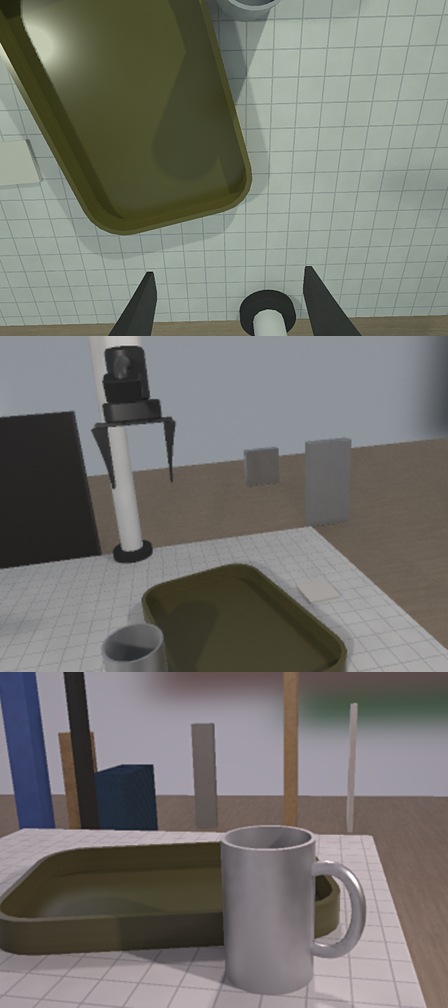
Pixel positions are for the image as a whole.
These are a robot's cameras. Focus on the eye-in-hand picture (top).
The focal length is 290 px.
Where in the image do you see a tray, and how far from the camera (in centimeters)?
[130, 106], 35.6 centimeters

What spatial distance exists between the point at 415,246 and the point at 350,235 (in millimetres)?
102

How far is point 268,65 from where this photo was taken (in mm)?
343

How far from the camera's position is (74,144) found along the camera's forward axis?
0.374 meters

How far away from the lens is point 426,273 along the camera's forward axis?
1.513 feet

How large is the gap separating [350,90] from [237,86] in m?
0.137

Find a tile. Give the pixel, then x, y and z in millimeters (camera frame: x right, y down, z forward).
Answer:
(17, 163), at (-267, -6, 381)

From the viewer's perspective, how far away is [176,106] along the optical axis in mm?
357

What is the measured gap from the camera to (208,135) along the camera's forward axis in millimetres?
371

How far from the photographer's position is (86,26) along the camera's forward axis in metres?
0.323

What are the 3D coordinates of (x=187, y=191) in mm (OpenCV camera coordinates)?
(-49, 33, 400)

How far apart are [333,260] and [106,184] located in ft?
1.151

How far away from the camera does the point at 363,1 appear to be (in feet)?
1.046

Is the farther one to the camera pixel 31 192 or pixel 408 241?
pixel 408 241

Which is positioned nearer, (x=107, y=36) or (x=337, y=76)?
(x=107, y=36)

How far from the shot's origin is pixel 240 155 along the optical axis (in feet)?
1.250

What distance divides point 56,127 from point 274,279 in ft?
1.231

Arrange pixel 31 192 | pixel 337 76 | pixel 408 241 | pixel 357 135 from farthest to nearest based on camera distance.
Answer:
pixel 408 241 → pixel 31 192 → pixel 357 135 → pixel 337 76

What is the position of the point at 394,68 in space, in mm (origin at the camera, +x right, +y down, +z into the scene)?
(201, -117, 345)
